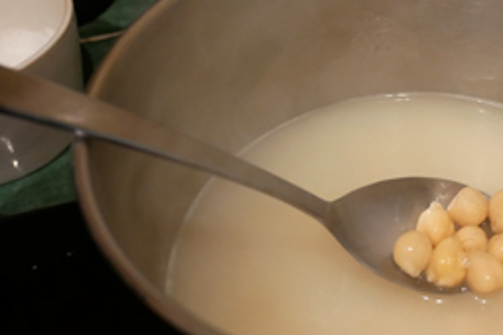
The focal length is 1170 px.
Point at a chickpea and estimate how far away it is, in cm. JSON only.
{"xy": [446, 263], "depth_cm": 32.4}
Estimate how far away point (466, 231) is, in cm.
33.6
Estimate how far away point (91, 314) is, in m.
0.332
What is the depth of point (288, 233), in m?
0.352
